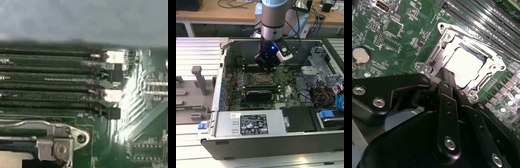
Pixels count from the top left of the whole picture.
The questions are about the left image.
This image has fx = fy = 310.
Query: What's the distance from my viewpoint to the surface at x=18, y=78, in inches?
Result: Looks like 7.1in.
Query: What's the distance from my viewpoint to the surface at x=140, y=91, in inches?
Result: Looks like 7.9in.
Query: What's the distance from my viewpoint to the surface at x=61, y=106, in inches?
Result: Looks like 7.4in.
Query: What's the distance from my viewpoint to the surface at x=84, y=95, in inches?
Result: Looks like 7.4in.
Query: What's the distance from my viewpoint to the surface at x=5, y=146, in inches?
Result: Looks like 7.1in.
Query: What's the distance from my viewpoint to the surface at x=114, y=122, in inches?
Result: Looks like 7.8in.
